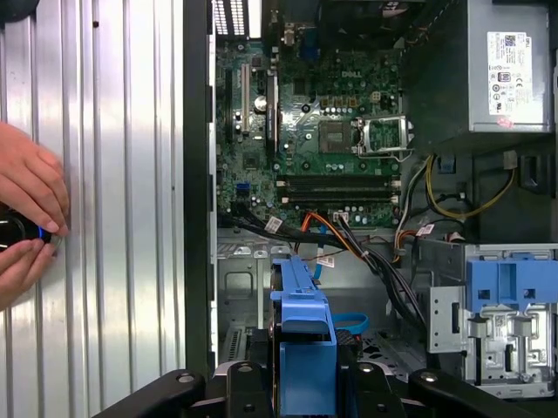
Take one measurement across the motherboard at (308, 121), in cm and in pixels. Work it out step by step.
True size ≈ 20.9 cm
Endpoints: (306, 210), (310, 48)
Size in pixels = √((310 − 306)² + (210 − 48)²) = 162 px
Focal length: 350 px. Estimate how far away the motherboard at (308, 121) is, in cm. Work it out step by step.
Depth = focal length × true size / size in pixels = 350 × 20.9 / 162 = 45.2 cm
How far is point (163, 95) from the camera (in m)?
0.462
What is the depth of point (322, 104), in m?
0.448
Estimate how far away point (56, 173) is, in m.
0.433
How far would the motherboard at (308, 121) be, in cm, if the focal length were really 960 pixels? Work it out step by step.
Depth = focal length × true size / size in pixels = 960 × 20.9 / 162 = 123.9 cm
